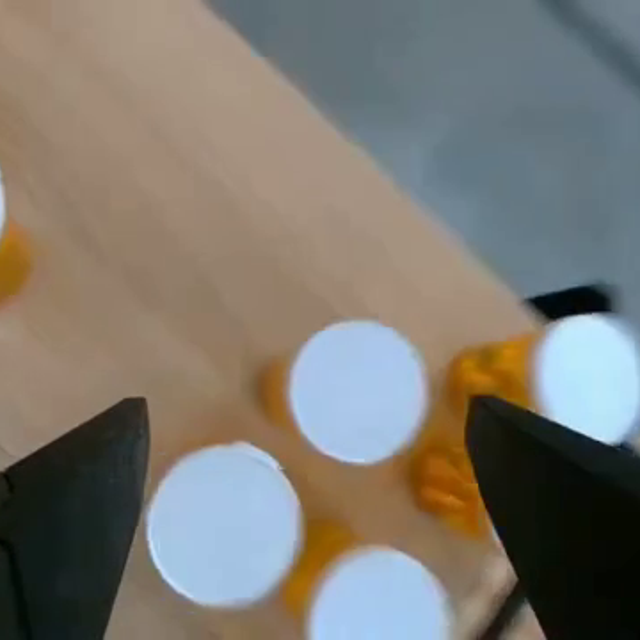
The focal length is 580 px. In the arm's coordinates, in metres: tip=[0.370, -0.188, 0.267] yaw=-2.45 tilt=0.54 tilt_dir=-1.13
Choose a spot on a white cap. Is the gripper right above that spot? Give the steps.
White cap: pixel (224, 512)
Going straight down, the gripper lands at: (241, 415)
Gap right in the picture ≈ -0.012 m
Gap up in the picture ≈ -0.027 m
Picture right, in the arm's axes = (cos(yaw), sin(yaw)) = (cos(-2.45), sin(-2.45)) = (-0.770, -0.638)
Picture up, in the arm's axes = (-sin(yaw), cos(yaw)) = (0.638, -0.770)
Move = gap right × picture right + gap up × picture up = -0.012 × (-0.770, -0.638) + (-0.027) × (0.638, -0.770) = (-0.008, 0.028) m
Goal = tip + move = (0.370, -0.188) + (-0.008, 0.028) = (0.362, -0.160) m
Distance to move = √((-0.008)² + 0.028²) = 0.029 m
Lined up (within 0.02 m)? 0.029 ≥ 0.02, so no
